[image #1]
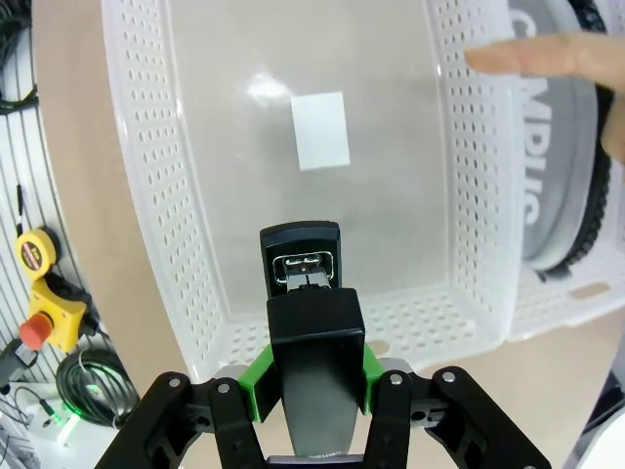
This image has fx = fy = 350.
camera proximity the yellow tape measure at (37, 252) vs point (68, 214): point (68, 214)
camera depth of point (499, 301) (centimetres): 21.4
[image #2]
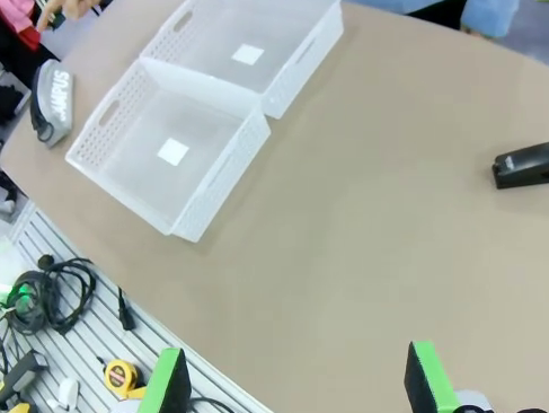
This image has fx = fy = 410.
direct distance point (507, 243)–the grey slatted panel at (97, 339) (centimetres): 72.3
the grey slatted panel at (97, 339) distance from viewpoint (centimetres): 72.5
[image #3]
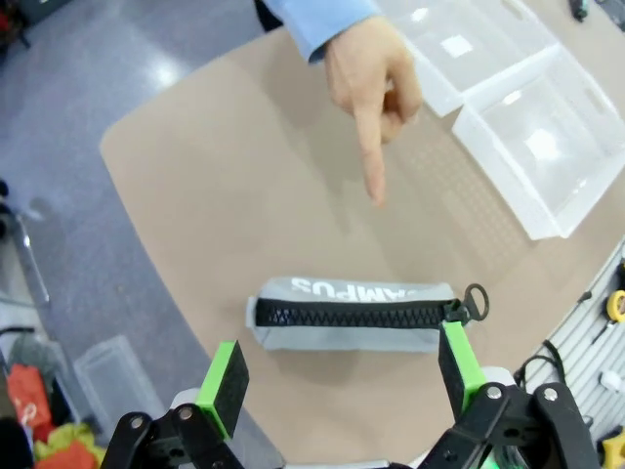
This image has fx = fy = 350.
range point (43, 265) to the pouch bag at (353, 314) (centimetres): 158.0
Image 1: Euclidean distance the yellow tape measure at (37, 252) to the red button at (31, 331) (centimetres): 9.9
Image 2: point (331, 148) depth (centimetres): 54.5
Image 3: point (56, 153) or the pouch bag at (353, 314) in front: pouch bag at (353, 314)
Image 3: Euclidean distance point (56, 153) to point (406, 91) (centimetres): 175.2
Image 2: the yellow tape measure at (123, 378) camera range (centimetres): 62.9
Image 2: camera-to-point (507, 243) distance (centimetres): 41.9
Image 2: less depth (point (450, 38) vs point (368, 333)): point (368, 333)
